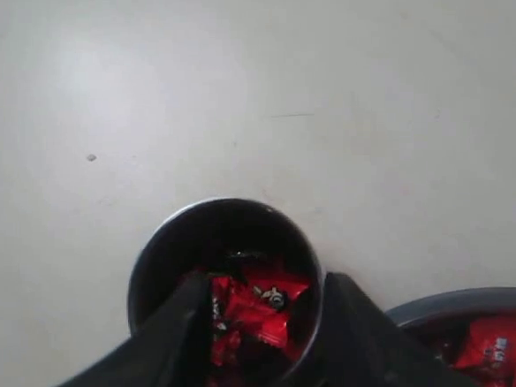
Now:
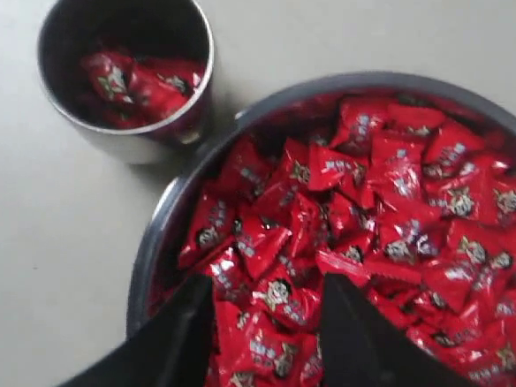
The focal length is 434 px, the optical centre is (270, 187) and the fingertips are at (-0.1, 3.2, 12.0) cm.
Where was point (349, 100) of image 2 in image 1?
[482, 321]
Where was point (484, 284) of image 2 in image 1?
out of view
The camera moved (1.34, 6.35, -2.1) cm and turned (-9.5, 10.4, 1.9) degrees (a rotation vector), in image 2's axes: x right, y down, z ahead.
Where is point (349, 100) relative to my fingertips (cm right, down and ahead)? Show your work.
Same point in image 1: (482, 321)
Lens distortion: small
Without the rotation = (482, 321) rotated by (9.5, -10.4, -1.9) degrees = (389, 234)
Parallax in y = 234 - 100 = 134 px
Pixels from centre = 234 - 187 = 47 px
Depth = (focal length * move down - pixels from centre * move ahead) / parallax = (434 * 6.35 - 47 * (-2.1)) / 134 = (2755.9 - (-98.7)) / 134 = 2854.6 / 134 = 21.3 cm
Right of the camera = (x - centre x) * depth / focal length = (349 - 270) * 21.3 / 434 = 3.9 cm
Down from the camera = (y - centre y) * depth / focal length = (100 - 187) * 21.3 / 434 = -4.3 cm
From the fingertips = (right, down, depth) - fingertips = (3.9, -4.3, 21.3) - (-0.1, 3.2, 12.0) = (4.0, -7.5, 9.3) cm
Between the fingers? no
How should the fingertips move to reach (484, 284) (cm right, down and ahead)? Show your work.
Same point in image 1: out of view, so can't triangulate
Depth by eye ~ 21.8 cm
Right of the camera ~ 10.6 cm
Down from the camera ~ 4.8 cm
From the fingertips = (right, down, depth) - fingertips = (10.6, 4.8, 21.8) - (-0.1, 3.2, 12.0) = (10.7, 1.6, 9.8) cm
Between the fingers? no
